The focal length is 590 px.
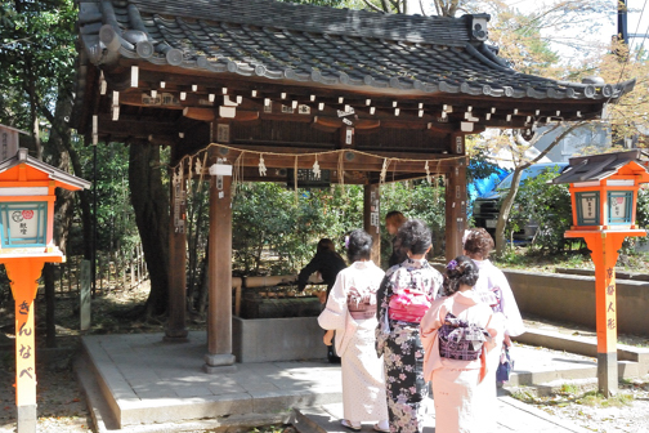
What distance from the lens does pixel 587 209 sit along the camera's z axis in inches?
247

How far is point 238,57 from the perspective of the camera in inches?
228

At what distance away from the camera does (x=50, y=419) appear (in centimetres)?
593

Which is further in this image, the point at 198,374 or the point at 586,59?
the point at 586,59

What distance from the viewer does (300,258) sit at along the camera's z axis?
36.8 feet

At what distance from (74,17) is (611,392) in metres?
8.64

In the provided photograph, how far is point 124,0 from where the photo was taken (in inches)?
253

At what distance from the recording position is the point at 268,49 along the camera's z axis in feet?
20.9

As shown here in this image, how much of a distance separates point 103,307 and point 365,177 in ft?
21.1

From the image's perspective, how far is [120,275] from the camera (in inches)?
543

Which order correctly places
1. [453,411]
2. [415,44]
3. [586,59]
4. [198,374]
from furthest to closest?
[586,59]
[415,44]
[198,374]
[453,411]

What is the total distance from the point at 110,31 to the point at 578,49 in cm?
1277

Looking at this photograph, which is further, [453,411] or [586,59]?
[586,59]

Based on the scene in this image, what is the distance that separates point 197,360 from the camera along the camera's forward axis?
704 cm

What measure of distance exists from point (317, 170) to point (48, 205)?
3.16m

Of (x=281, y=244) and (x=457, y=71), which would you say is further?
(x=281, y=244)

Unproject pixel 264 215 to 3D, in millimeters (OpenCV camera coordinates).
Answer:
(-1095, -12, 10723)

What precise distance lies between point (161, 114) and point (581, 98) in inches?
196

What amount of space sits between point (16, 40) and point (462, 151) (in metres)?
6.35

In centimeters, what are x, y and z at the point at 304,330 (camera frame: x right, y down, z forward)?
(-24, 139, 717)

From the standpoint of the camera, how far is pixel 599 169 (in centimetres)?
613

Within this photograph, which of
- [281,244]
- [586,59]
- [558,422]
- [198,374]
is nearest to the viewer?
[558,422]

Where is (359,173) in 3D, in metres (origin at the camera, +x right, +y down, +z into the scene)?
(0.54, -0.65, 8.97)
